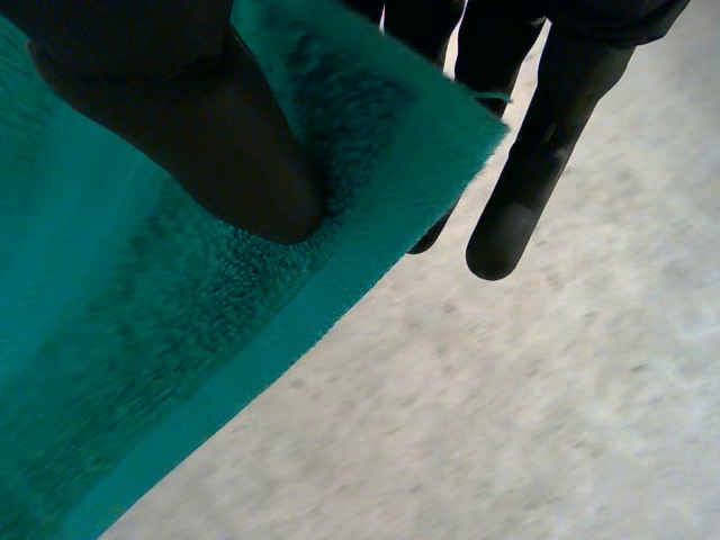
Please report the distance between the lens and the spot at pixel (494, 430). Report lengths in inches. 21.5
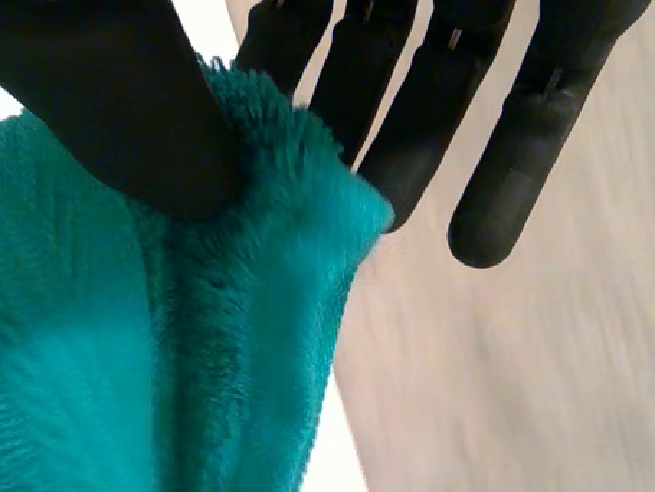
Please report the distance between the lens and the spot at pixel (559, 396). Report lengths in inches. 20.9
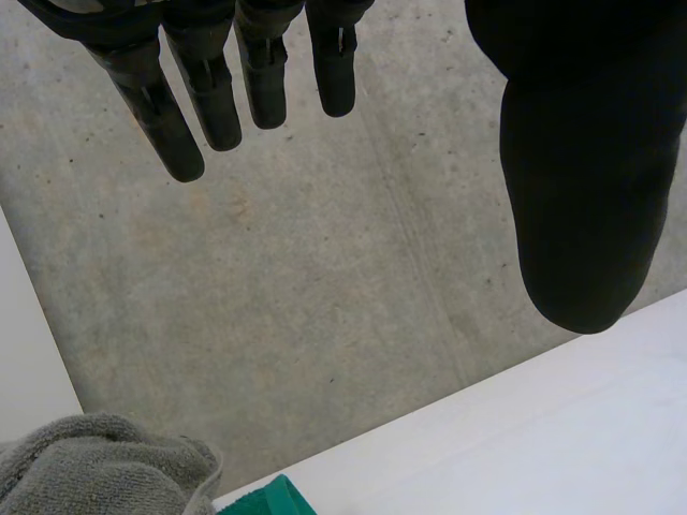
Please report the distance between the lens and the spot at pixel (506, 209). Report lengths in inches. 28.7
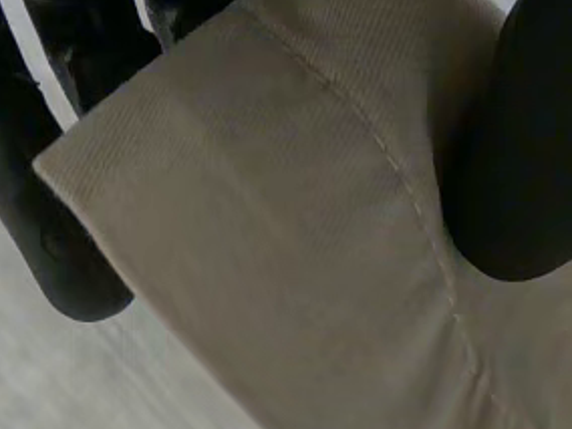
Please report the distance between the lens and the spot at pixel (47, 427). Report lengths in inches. 24.8
